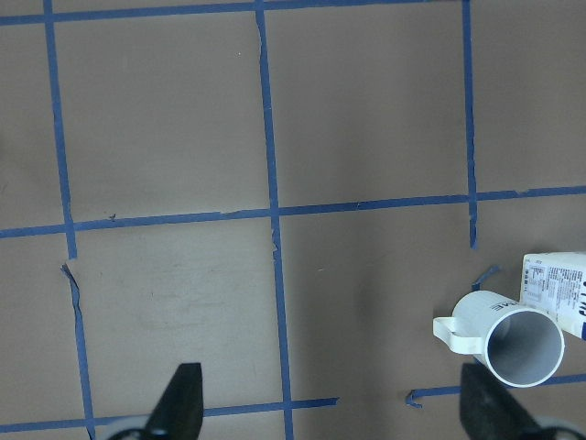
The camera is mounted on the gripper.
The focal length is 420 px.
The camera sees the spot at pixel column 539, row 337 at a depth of 19 in.
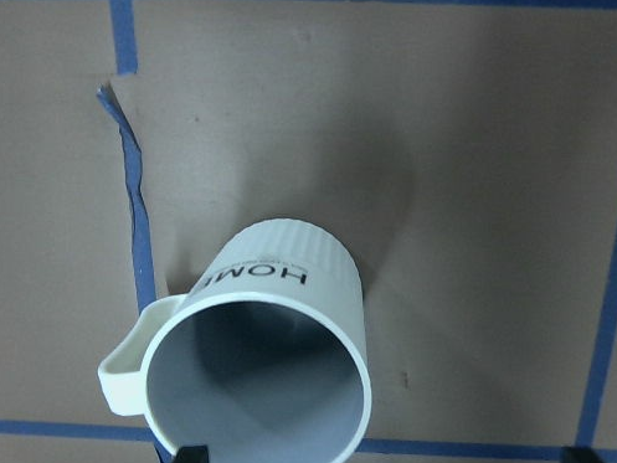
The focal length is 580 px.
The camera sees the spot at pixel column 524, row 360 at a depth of 12 in.
